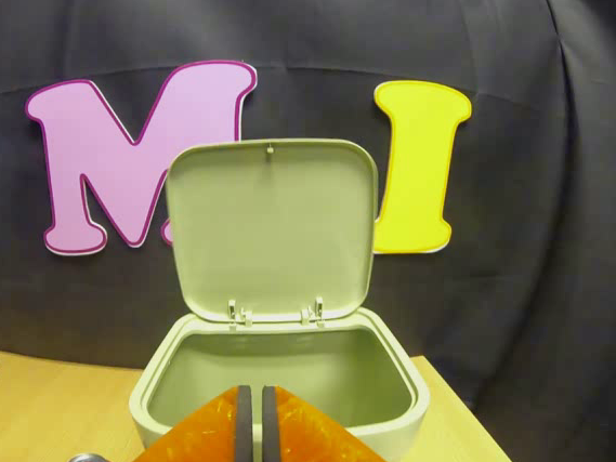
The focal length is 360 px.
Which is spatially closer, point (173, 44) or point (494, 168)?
point (173, 44)

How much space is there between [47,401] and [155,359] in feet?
1.634

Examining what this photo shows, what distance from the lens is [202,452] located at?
8.4 centimetres

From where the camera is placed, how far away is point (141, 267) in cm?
49.1

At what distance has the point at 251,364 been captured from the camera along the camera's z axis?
0.334 metres

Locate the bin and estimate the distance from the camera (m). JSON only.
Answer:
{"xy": [340, 365], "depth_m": 0.347}

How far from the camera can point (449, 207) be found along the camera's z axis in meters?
0.534

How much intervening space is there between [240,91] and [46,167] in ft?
1.035

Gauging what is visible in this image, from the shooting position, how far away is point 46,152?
396 millimetres

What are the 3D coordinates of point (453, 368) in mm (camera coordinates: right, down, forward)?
(324, 325, 654)

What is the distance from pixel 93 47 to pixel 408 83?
460mm

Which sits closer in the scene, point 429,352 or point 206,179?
point 206,179

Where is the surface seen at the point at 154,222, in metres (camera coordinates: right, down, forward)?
(-0.219, -0.015, 0.467)

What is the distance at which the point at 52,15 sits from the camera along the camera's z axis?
0.327 metres

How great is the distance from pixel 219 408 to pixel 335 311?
0.742 feet

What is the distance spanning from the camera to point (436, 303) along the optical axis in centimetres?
59.7

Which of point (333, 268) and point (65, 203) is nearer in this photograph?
point (333, 268)

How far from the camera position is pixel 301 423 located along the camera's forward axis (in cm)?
10.8
